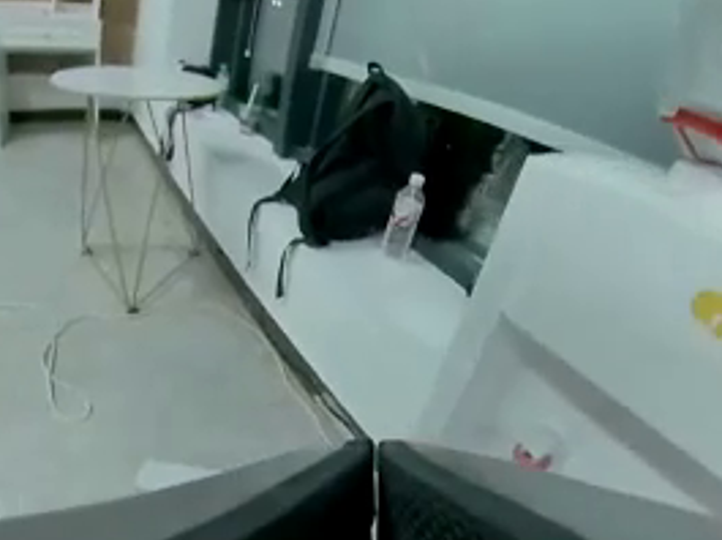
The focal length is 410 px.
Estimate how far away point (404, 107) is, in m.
1.046
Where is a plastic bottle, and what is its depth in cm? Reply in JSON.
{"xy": [407, 211], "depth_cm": 109.4}
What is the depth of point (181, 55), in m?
2.221
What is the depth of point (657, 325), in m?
0.201
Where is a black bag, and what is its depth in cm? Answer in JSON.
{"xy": [341, 195], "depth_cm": 112.3}
